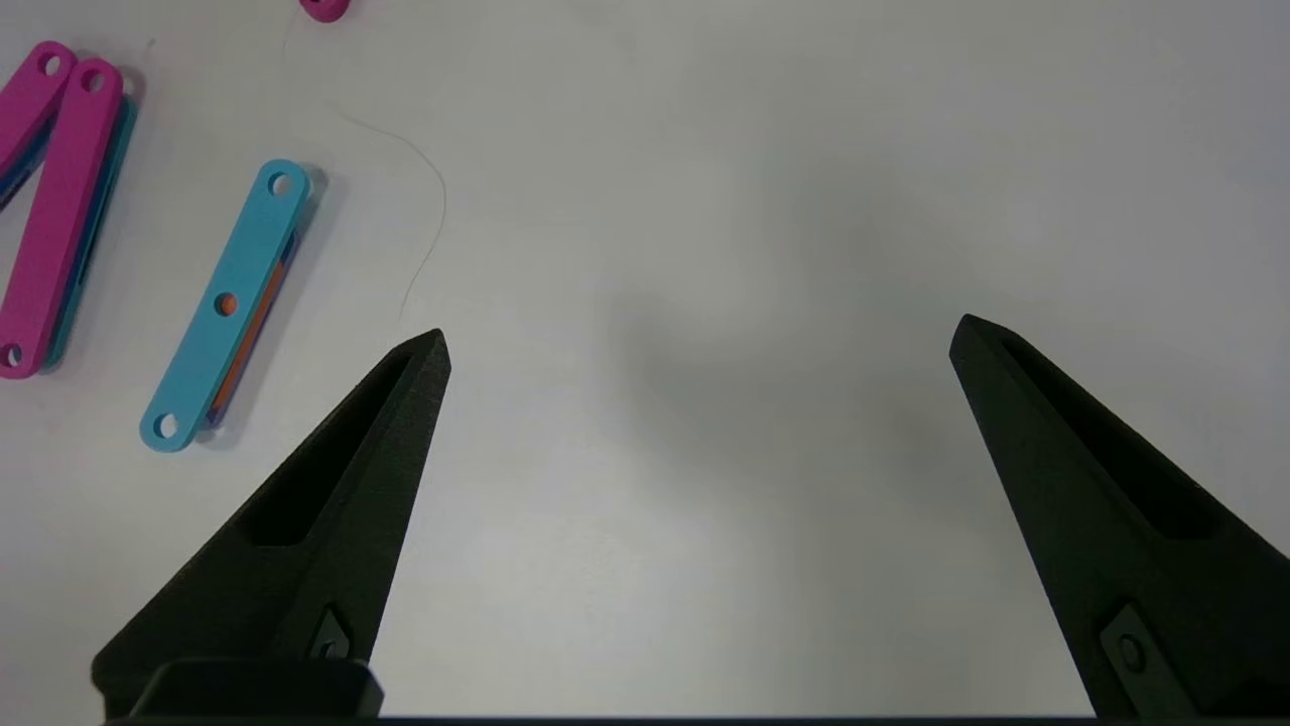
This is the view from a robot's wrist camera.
**Question:** Which of the image's two halves, right or left, should you print if you want the pink strip at (92, 99) out of the print?
**Answer:** right

**Question:** Is the horizontal gap from the slanted blue strip at (270, 210) to the left edge bigger than half the image width?
**Answer:** no

